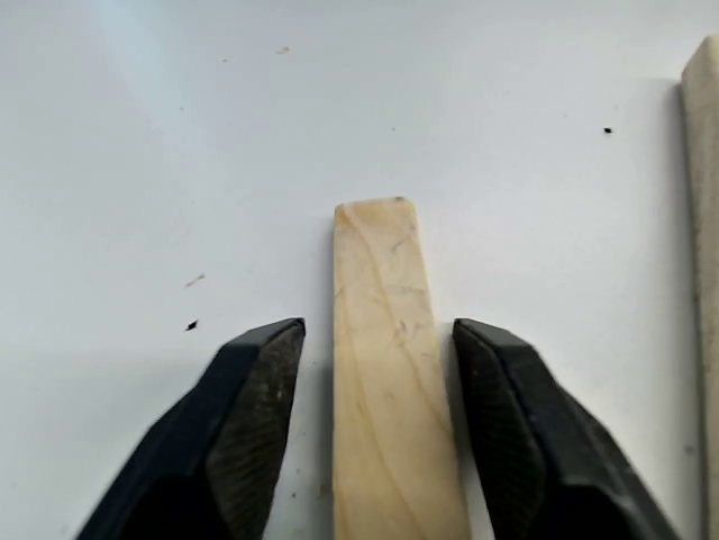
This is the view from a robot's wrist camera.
which is deeper the spot at x=539, y=368 or the spot at x=677, y=305
the spot at x=677, y=305
In this photo, does the spot at x=348, y=519 lie less than 12 cm from the point the shot was taken from? Return a boolean.
true
I'd like the distance from the camera to the spot at x=393, y=412.
8.0 cm
